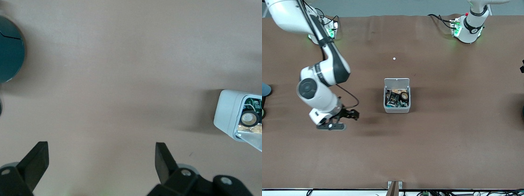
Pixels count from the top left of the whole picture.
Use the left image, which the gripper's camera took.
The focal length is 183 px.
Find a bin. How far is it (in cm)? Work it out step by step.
Position in the image: (230, 114)
Edge pixels: (236, 141), (244, 92)
Apparent size = √((244 - 236)² + (141 - 92)²) = 50 px
Physical size ≈ 15.0 cm
Distance from the camera = focal length × physical size / apparent size = 183 × 15.0 / 50 = 54.9 cm
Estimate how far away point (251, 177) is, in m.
0.713
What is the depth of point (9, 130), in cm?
65.4
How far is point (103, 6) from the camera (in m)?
0.597
